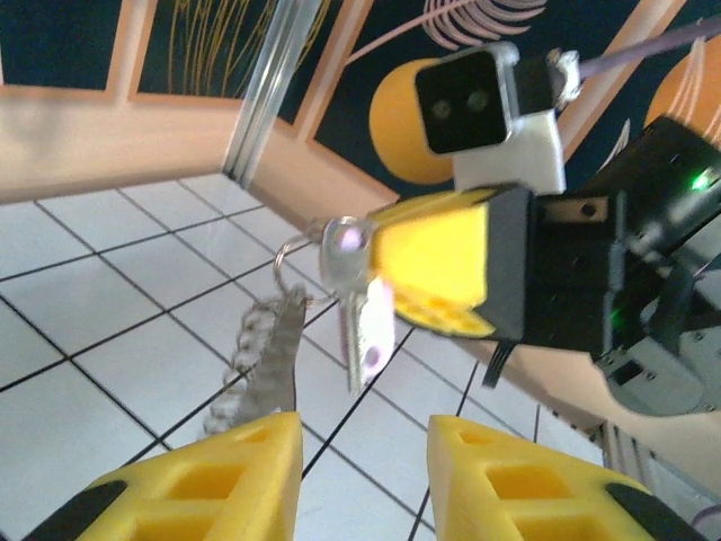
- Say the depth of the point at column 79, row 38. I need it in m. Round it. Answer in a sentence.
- That's 0.44 metres.
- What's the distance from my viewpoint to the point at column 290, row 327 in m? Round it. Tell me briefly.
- Approximately 0.17 metres.
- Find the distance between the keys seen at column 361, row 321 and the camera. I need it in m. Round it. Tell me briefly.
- Estimated at 0.13 metres.
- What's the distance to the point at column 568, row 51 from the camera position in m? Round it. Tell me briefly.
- Maybe 0.56 metres.
